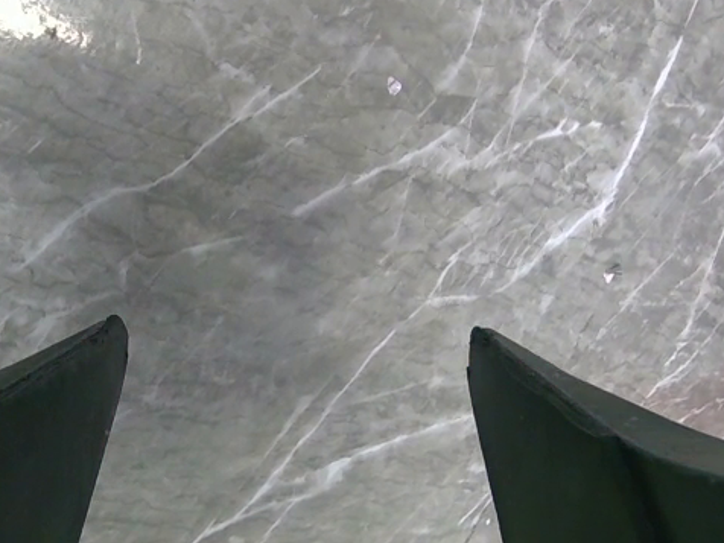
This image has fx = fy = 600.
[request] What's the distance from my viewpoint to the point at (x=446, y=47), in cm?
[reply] approximately 25.2 cm
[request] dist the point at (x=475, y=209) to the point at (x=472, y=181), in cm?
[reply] approximately 1.4 cm
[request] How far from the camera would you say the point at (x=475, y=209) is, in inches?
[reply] approximately 11.2 in
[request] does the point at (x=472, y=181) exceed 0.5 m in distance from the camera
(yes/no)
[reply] no
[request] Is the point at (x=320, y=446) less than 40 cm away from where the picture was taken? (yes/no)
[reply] yes
